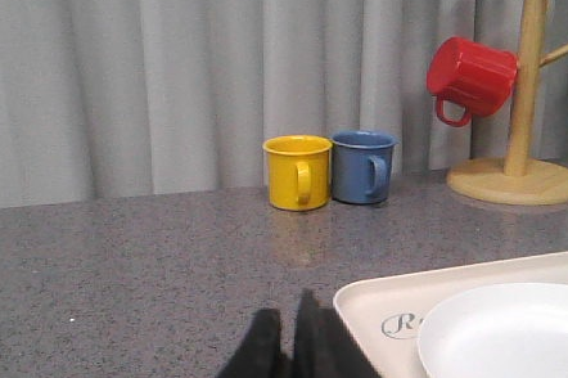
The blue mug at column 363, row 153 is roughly 6.7 centimetres across.
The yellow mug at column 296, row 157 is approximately 6.5 centimetres in width.
